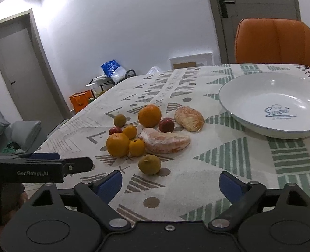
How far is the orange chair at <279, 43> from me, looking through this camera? Approximately 58.2 cm.
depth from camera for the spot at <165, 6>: The spot at <165, 6> sits about 145.2 cm away.
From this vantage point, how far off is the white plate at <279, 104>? It's 25.2 cm away.
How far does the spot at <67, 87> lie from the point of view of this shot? 260.1 cm, roughly.
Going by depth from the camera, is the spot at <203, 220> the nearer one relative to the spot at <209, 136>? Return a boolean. True
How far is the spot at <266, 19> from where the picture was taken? Estimated at 58.5 cm.
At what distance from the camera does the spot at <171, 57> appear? The spot at <171, 57> sits about 176.1 cm away.
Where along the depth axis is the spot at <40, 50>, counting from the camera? About 206.0 cm from the camera.
